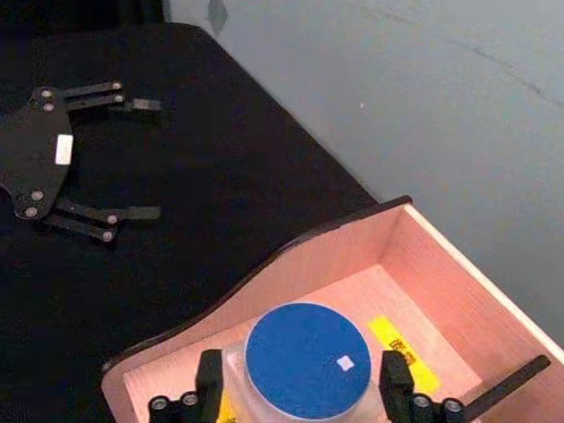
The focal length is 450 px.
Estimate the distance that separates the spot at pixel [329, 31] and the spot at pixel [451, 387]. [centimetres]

36.0 cm.

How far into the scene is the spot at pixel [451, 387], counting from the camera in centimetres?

24.0 cm.

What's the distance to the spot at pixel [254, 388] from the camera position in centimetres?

17.0 cm.

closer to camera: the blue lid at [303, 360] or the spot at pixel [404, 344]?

The blue lid at [303, 360].

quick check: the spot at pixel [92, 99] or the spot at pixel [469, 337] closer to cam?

The spot at pixel [469, 337].

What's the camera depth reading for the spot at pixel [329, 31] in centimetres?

46.1 cm.

